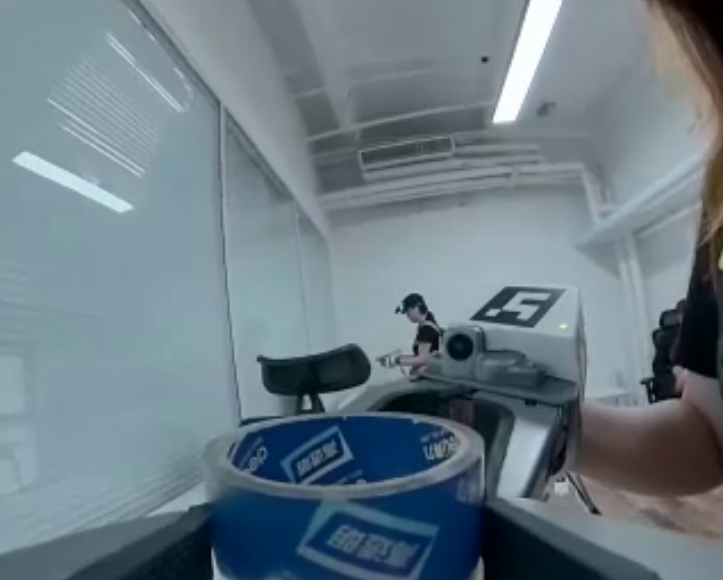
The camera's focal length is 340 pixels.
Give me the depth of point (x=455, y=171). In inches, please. Depth: 125.3 inches.
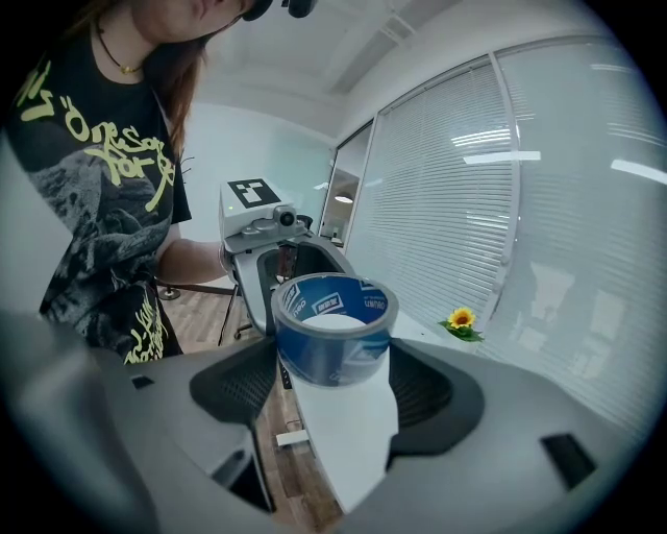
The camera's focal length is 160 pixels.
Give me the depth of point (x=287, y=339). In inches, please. Depth: 3.1 inches.
